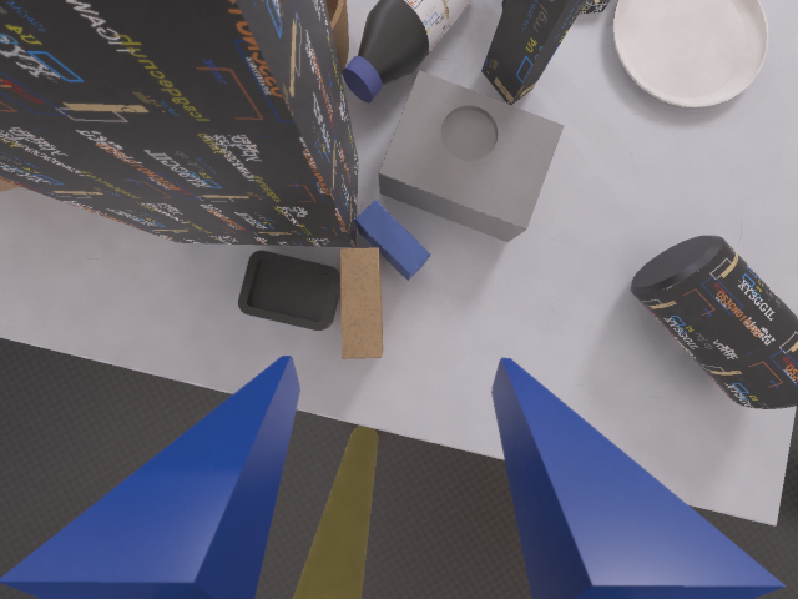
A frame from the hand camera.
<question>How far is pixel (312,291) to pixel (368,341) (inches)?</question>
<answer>approx. 3 in</answer>
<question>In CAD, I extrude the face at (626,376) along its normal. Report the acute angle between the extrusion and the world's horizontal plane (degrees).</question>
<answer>approx. 90 deg</answer>
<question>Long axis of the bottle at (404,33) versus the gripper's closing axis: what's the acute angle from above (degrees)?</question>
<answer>approx. 53 deg</answer>
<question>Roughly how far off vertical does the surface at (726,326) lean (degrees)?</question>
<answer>approx. 51 deg</answer>
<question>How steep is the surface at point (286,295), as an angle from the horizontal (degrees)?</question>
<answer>approx. 0 deg</answer>
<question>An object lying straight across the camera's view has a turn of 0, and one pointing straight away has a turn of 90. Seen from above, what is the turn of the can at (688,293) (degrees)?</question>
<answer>approx. 48 deg</answer>
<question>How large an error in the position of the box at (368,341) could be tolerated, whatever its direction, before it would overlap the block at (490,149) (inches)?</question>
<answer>approx. 2 in</answer>
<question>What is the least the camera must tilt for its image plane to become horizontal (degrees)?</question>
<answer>approx. 4 deg</answer>
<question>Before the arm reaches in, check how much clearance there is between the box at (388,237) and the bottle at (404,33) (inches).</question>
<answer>approx. 3 in</answer>
